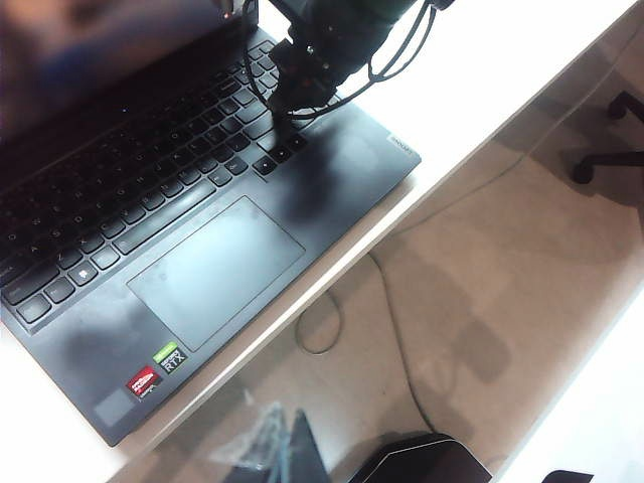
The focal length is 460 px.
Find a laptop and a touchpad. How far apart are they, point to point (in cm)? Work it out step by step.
Laptop: at (162, 210), depth: about 38.1 cm
Touchpad: at (213, 274), depth: about 36.2 cm
Gap across the image: about 7.0 cm
Depth gap = 38.1 - 36.2 = 1.9 cm
Total distance = sqrt(gap across the image^2 + depth gap^2) = sqrt(7.0^2 + 1.9^2) = 7.3 cm
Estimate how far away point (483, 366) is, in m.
1.19
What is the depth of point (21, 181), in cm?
37.1
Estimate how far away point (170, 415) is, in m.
0.33
